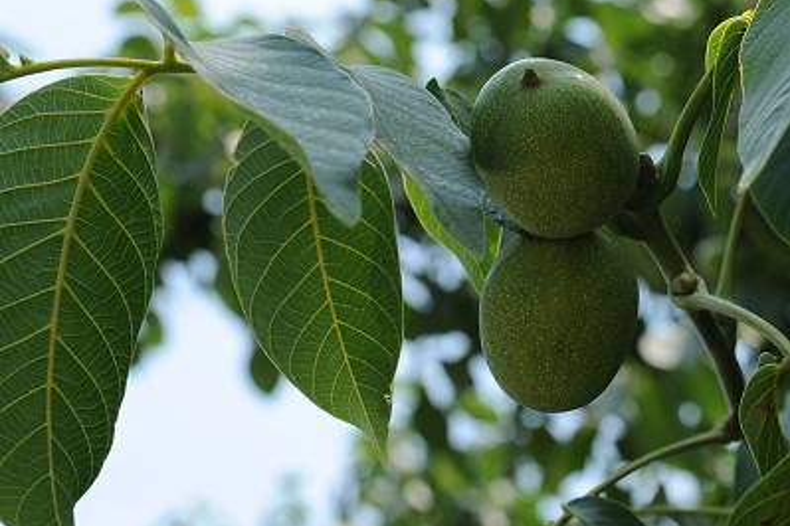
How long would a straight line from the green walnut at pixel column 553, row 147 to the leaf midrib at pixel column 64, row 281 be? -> 13 centimetres
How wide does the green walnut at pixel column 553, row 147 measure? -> 4 centimetres
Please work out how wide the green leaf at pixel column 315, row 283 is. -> 4 centimetres
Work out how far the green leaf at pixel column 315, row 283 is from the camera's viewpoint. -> 45 centimetres
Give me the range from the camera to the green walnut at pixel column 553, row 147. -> 44 centimetres
